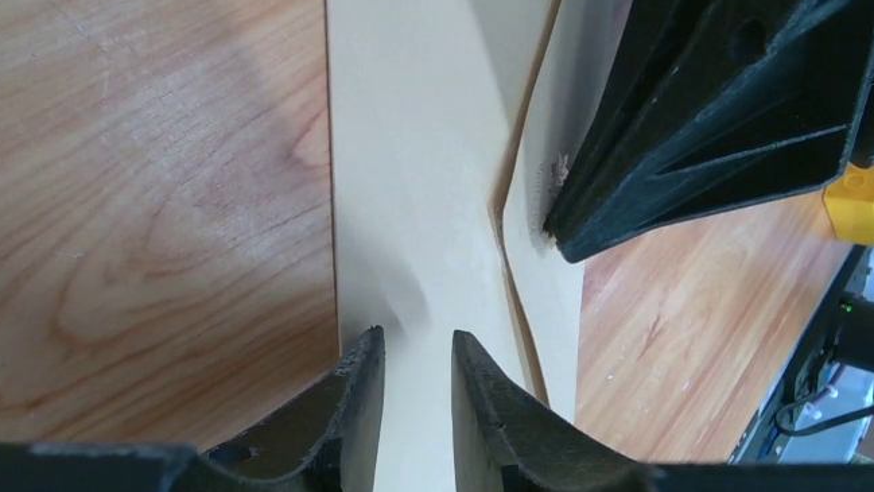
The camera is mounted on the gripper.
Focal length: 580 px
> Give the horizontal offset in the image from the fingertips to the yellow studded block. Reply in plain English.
Estimate: 31.8 cm right.
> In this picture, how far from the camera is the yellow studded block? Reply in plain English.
Close to 41.5 cm.
